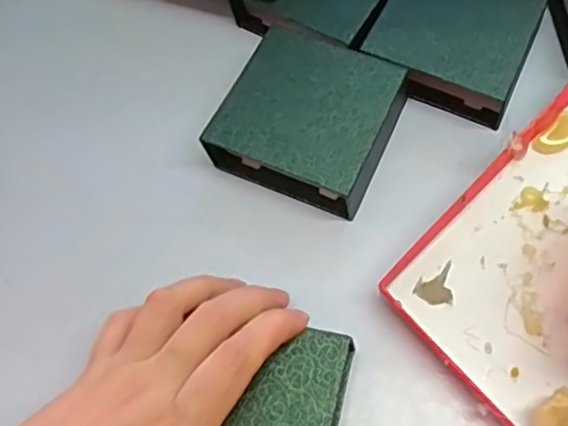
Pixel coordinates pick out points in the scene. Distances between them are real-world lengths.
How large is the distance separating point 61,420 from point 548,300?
9.40 inches

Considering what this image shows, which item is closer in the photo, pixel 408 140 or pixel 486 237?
pixel 486 237

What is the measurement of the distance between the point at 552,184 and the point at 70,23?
0.398 metres

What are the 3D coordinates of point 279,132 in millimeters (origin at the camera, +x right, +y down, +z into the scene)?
(-1, -46, 355)

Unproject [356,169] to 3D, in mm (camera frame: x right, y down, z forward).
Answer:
(41, -24, 339)

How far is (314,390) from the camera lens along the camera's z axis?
301mm

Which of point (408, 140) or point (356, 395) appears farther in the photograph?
point (408, 140)

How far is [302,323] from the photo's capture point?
1.011 ft

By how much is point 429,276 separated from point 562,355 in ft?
0.258

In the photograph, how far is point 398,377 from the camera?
330 millimetres

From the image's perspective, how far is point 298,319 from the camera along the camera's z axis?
0.305m

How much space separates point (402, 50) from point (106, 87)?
12.12 inches

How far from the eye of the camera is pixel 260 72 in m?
0.371

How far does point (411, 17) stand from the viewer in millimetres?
370

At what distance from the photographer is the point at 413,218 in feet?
1.196

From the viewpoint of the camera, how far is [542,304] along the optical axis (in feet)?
1.068

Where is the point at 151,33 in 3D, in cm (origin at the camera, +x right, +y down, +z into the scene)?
(-11.9, -16.6, 58.6)

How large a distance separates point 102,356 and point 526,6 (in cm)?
30.3

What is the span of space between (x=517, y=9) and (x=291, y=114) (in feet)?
0.503

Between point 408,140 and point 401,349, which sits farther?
point 408,140

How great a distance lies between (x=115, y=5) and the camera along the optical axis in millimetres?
546
